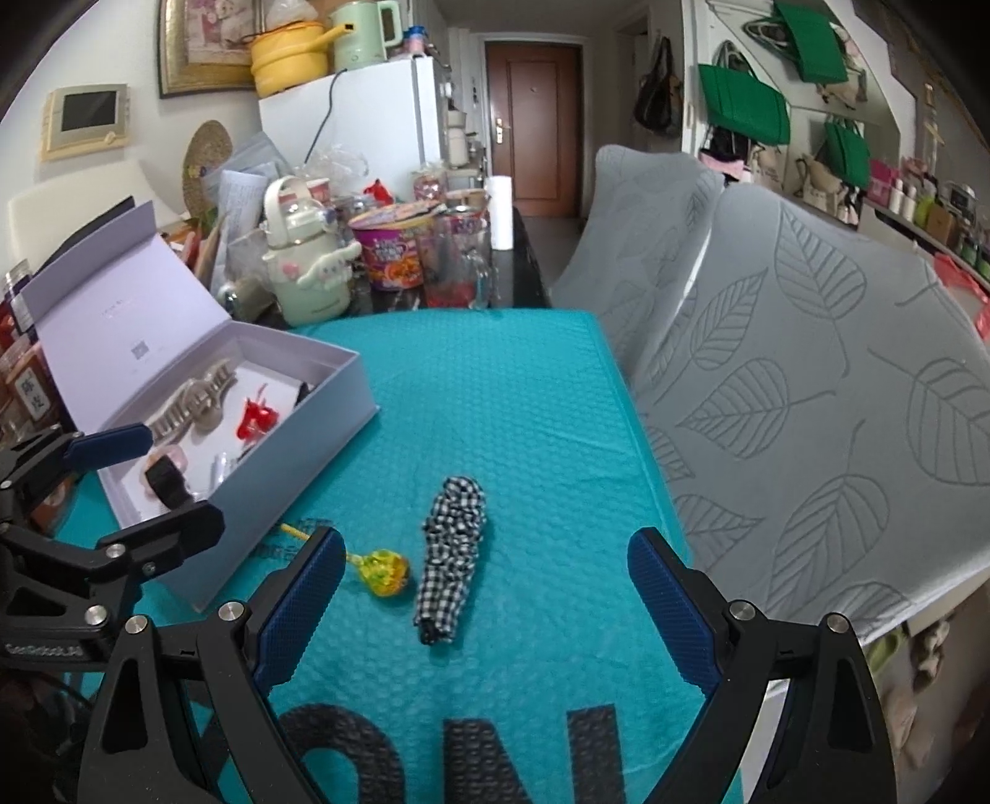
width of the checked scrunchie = 3 centimetres
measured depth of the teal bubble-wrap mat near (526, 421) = 29 centimetres
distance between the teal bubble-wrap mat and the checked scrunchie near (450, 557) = 13 centimetres
